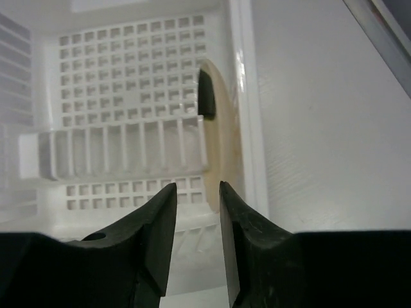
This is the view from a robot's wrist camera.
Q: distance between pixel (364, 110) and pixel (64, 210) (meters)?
roughly 0.427 meters

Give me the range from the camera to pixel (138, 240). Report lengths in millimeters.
72 millimeters from the camera.

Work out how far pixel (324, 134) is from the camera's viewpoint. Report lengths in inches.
Maybe 12.8 inches.

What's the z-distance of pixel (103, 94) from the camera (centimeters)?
I'd estimate 36.3 centimeters.

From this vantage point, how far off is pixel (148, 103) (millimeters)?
The depth is 352 millimeters.

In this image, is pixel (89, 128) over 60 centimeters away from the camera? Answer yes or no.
no

